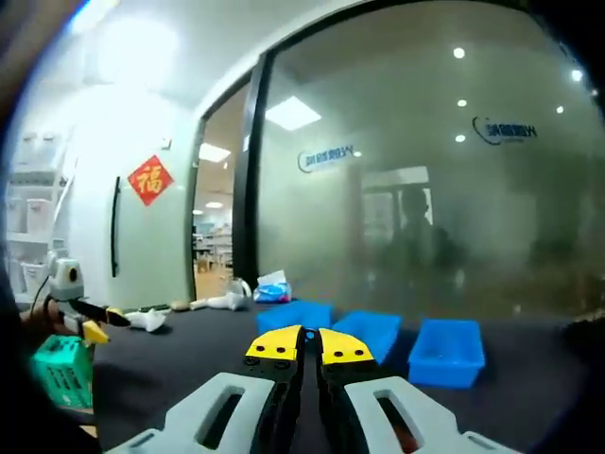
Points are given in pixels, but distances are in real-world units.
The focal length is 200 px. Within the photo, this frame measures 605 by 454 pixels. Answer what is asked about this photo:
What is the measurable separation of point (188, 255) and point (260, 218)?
1063mm

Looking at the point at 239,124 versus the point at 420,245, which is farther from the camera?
the point at 239,124

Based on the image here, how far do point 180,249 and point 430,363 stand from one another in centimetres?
180.8

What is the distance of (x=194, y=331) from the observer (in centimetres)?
39.3

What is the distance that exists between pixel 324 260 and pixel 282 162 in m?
0.465

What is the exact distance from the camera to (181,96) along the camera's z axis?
4.402 feet

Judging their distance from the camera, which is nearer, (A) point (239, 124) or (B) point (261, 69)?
(B) point (261, 69)

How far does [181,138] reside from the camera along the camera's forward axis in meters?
1.426

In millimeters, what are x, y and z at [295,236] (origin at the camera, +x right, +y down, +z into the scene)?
(-63, 14, 774)

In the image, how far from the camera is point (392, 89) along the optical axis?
50.6 centimetres

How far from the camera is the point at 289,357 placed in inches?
2.94

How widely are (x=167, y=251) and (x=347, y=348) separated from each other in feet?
5.852

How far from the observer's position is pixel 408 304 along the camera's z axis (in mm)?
494

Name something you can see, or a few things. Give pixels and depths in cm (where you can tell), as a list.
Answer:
- green basket (62, 371)
- bins (369, 330): 41.2 cm

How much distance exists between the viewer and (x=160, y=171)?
1301mm

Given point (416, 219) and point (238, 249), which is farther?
point (238, 249)

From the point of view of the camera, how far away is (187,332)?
38.0 cm

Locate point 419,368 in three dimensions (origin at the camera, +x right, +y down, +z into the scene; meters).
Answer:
(0.158, 0.198, 0.213)
